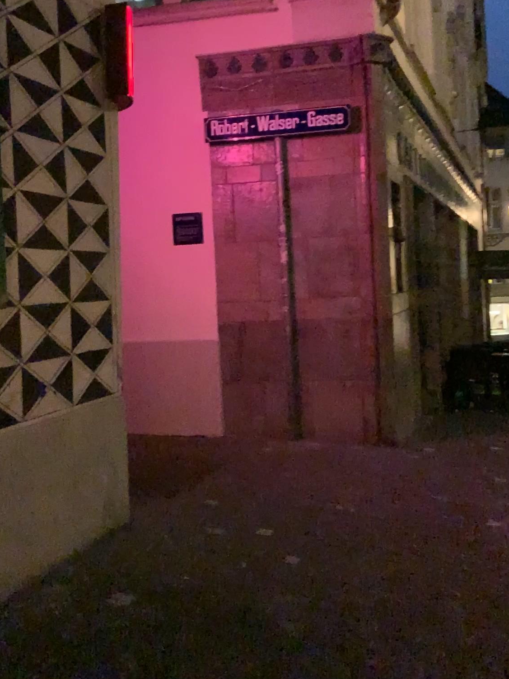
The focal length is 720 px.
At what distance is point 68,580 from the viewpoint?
10.8 ft

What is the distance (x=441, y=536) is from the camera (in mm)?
3875

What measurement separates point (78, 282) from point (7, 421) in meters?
0.87

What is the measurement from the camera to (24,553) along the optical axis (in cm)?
328

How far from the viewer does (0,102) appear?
3063 mm

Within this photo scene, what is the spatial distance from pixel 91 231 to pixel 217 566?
185 centimetres

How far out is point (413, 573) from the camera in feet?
11.1

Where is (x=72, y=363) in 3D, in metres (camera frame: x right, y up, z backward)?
(-0.94, -0.12, -3.69)

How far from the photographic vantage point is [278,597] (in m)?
3.15

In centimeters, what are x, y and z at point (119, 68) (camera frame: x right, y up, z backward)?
(-78, 156, -405)

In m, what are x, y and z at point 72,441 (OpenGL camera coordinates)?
(-0.93, -0.52, -3.68)

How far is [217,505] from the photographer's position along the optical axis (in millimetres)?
4431

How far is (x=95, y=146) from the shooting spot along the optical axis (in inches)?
153

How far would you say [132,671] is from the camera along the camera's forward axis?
257 cm
